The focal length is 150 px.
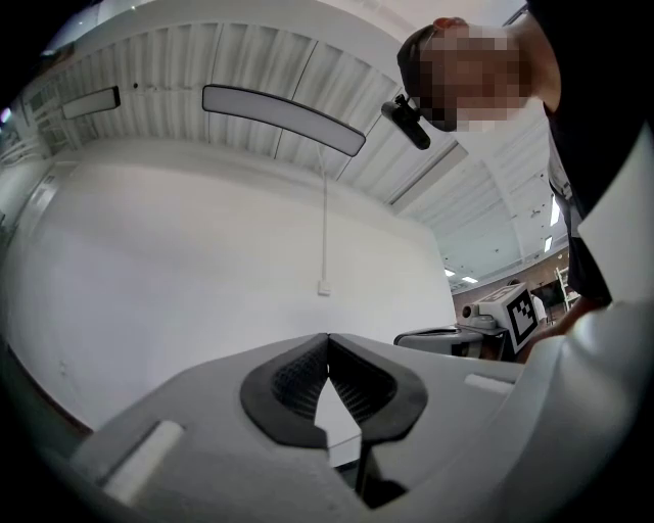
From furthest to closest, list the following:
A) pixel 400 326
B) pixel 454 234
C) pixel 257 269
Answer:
1. pixel 454 234
2. pixel 400 326
3. pixel 257 269

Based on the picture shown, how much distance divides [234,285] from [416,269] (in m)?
1.916

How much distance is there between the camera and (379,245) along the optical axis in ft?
5.392

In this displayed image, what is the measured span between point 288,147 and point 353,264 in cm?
149.3

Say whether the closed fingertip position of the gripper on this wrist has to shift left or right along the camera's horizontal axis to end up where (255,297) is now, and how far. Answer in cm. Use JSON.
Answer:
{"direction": "left", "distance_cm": 45.2}

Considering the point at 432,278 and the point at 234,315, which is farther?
the point at 432,278

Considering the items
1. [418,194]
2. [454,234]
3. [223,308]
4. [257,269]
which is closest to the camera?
[223,308]

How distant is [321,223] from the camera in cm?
142.5

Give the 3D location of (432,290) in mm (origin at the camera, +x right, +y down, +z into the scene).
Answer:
(1359, 414, 1730)

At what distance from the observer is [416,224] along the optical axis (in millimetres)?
2380

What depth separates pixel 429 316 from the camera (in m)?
1.492

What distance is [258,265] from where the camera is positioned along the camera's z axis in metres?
1.003

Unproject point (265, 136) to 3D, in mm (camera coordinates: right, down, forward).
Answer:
(-686, -1365, 1387)

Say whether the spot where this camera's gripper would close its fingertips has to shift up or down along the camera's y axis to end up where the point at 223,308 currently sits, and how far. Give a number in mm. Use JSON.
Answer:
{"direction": "down", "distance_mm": 247}

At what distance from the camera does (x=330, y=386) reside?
2.235 ft

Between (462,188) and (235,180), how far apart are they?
285.0cm

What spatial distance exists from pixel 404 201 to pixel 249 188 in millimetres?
1992

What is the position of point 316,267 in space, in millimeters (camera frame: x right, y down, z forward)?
(-81, 67, 1187)

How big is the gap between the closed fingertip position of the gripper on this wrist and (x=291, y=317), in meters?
0.919

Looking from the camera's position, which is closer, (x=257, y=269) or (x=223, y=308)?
(x=223, y=308)

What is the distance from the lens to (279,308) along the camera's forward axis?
93.2 centimetres

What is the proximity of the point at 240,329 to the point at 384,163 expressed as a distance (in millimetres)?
2205

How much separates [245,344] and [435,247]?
115.14 inches

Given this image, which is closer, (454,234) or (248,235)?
(248,235)

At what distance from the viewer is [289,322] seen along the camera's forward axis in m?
0.918

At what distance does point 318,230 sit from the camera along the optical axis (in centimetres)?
136.9

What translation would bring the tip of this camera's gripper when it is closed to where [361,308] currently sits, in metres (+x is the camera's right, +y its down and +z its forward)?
(0.267, 0.350, 1.068)
